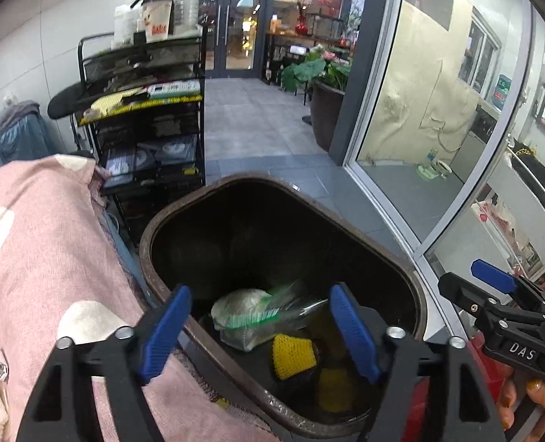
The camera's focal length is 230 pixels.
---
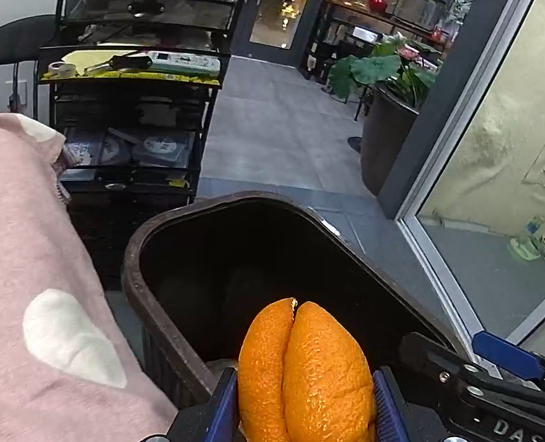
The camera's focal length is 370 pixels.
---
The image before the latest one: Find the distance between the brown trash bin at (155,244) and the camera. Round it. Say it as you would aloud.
twenty-two centimetres
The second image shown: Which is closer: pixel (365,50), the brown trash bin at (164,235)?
the brown trash bin at (164,235)
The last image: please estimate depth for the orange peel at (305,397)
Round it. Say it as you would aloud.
nine centimetres
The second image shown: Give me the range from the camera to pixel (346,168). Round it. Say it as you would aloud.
two hundred thirty-one centimetres
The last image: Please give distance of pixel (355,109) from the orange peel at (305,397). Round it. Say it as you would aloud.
three hundred sixty-five centimetres
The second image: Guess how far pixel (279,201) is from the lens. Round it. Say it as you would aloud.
thirty-nine centimetres
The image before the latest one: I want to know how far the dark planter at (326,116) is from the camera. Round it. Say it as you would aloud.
one hundred seventy-four centimetres
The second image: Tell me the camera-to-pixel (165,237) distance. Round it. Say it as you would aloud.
thirty-three centimetres
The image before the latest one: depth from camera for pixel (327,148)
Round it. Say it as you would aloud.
one hundred ninety-two centimetres
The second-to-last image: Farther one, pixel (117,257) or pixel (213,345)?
pixel (117,257)
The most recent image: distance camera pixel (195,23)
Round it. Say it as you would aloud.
sixty-two centimetres
